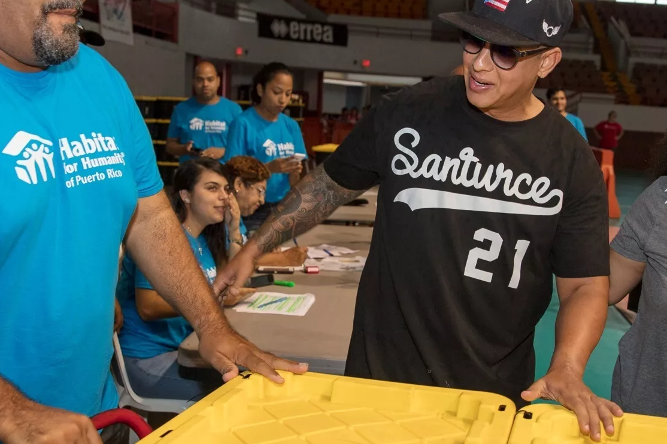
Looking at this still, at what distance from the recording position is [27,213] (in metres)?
1.39

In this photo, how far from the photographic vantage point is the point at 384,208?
77.4 inches

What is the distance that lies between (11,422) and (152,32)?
14.6 meters

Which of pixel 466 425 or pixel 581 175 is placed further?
pixel 581 175

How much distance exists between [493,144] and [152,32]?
46.4ft

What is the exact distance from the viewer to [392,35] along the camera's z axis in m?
21.6

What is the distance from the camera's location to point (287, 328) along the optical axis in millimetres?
2900

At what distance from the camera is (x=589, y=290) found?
1842 millimetres

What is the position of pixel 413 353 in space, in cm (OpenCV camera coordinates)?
(21, 34, 193)

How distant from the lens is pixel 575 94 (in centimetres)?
2099

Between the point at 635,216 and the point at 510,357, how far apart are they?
53 centimetres

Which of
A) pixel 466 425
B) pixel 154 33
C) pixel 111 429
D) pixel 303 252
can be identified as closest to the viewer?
pixel 466 425

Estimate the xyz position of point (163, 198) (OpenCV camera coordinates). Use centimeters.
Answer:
(-42, -6, 185)

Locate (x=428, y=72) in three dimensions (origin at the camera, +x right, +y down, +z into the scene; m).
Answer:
(2.67, -4.17, 21.01)

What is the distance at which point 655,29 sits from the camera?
24.0m

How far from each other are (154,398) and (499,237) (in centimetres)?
178

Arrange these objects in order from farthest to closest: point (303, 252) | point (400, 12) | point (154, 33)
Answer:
point (400, 12) → point (154, 33) → point (303, 252)

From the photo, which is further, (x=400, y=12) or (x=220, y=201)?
(x=400, y=12)

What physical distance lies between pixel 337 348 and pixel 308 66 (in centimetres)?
1782

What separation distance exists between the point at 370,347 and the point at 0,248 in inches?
38.1

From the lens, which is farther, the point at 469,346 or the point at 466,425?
the point at 469,346

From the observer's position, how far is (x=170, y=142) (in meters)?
6.68

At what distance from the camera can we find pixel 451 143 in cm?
188
